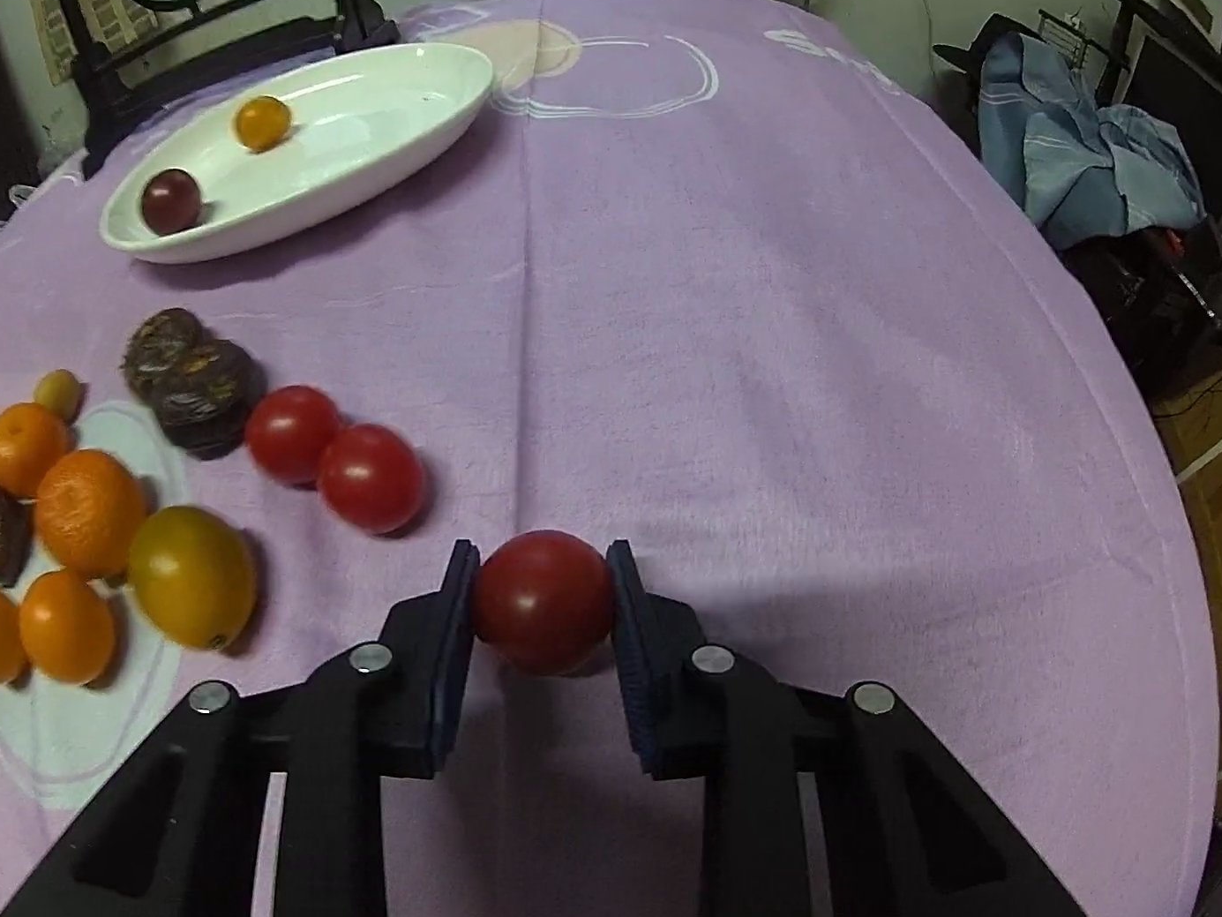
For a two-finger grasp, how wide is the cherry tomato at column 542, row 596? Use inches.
Maybe 1.1 inches.

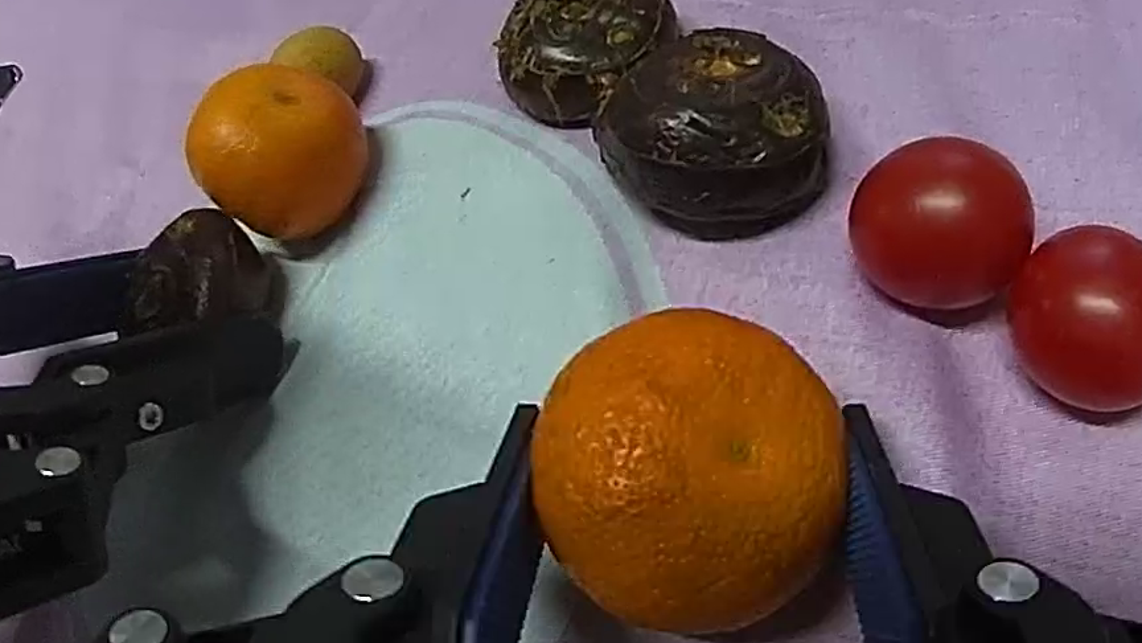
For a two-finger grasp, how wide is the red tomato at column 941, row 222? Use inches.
Maybe 1.2 inches.

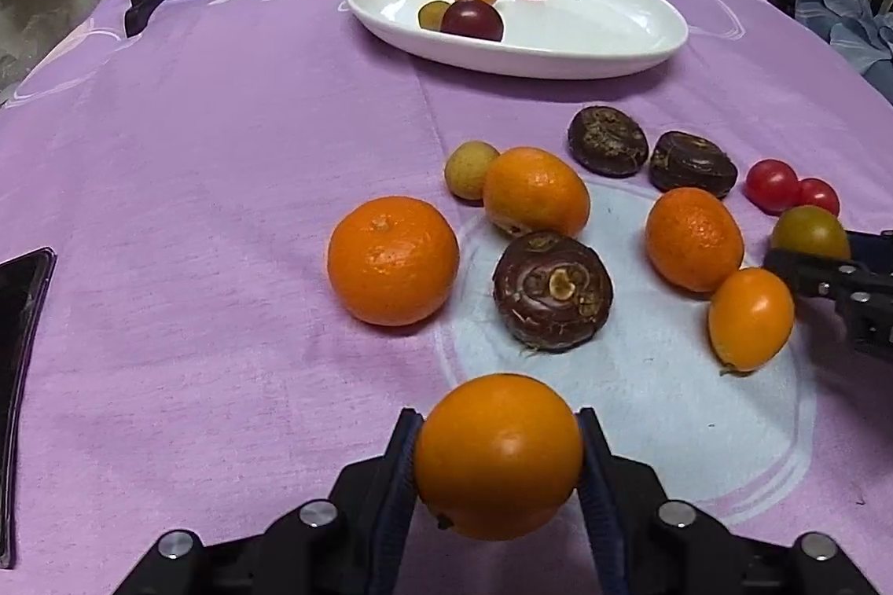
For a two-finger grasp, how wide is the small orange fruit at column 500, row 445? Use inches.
Maybe 1.4 inches.

